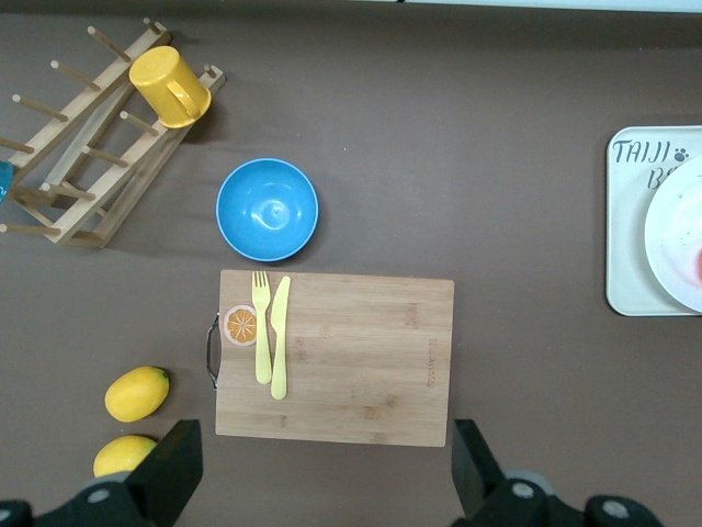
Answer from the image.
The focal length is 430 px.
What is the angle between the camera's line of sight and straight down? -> 2°
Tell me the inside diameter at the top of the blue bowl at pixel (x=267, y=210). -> 12.1 cm
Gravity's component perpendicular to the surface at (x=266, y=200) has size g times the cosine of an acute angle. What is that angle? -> 13°
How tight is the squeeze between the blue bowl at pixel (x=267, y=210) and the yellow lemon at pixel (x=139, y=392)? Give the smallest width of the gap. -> 19.6 cm
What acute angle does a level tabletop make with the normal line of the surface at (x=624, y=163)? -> 89°
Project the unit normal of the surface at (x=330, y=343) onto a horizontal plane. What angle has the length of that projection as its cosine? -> 89°
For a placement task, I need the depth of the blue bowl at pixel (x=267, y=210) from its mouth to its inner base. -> 3.6 cm
